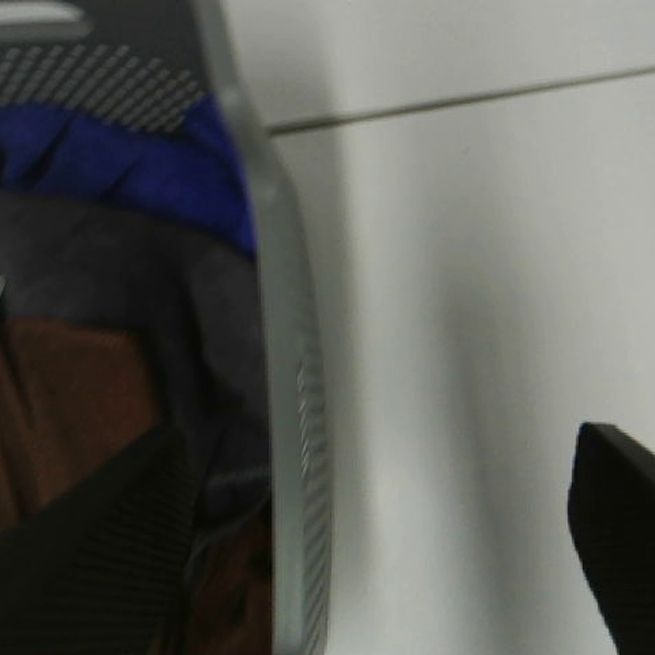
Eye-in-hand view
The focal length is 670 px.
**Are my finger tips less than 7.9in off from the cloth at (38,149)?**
no

